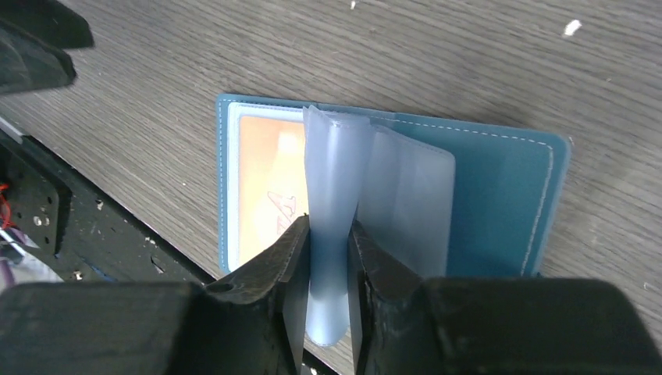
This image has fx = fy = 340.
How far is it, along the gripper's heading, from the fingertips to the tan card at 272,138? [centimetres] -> 3.9 centimetres along the approach axis.
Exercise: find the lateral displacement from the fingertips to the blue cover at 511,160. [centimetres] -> Around 6.7 centimetres right.
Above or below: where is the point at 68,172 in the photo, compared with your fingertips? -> In the photo, the point at 68,172 is above the fingertips.
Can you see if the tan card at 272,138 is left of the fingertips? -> yes
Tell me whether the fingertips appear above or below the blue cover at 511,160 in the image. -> The fingertips appear below the blue cover at 511,160 in the image.
